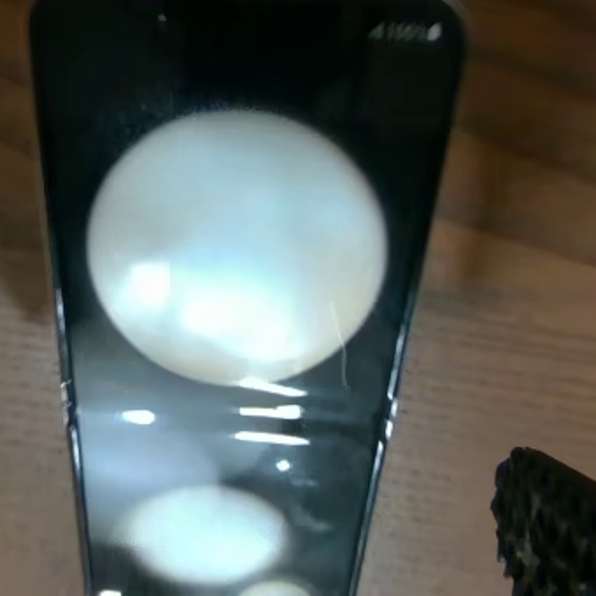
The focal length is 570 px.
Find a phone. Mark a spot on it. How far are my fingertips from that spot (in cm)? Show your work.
Where the fingertips would meet: at (224, 483), depth: about 9.5 cm
Phone: at (248, 95), depth: about 9.4 cm
Forward = object depth - fingertip depth = 9.4 - 9.5 = -0.1 cm
Right of the fingertips: about 0.4 cm
Down from the fingertips: about -6.4 cm
Distance = sqrt(forward^2 + right^2 + down^2) = sqrt((-0.1)^2 + 0.4^2 + (-6.4)^2) = 6.4 cm
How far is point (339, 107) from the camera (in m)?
0.10
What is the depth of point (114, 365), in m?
0.12
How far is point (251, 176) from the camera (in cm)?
9.9
